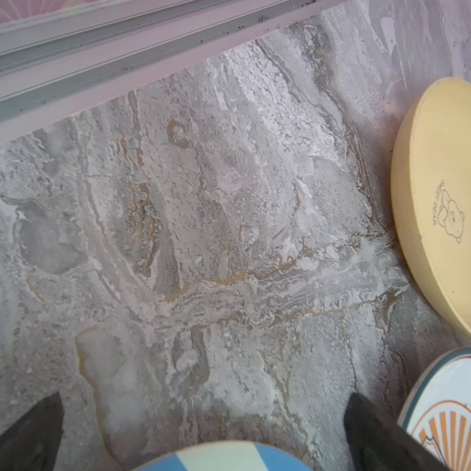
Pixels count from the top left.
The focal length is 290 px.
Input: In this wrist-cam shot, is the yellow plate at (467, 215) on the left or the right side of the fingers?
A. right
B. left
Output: A
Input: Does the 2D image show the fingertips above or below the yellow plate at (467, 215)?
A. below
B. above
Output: A
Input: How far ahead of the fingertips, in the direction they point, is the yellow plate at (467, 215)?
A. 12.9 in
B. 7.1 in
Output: B
